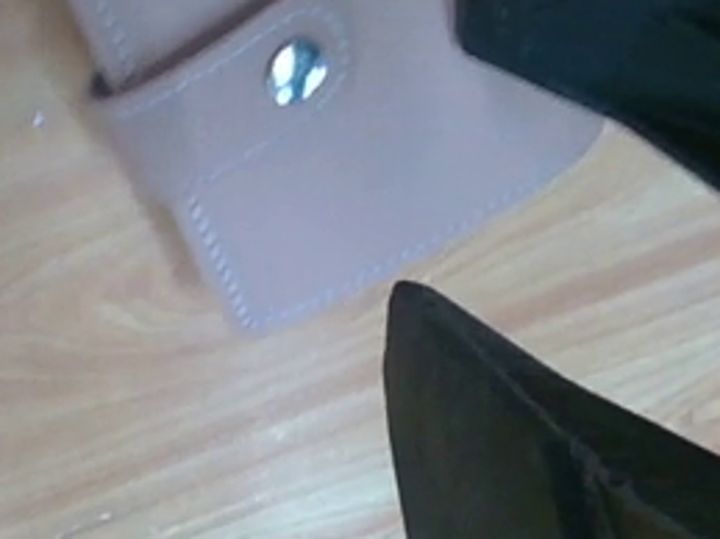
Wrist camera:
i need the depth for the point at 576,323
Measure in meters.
0.274 m
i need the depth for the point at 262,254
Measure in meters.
0.205 m
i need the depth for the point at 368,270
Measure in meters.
0.217 m
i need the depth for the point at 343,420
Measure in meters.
0.258 m
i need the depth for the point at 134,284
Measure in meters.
0.215 m
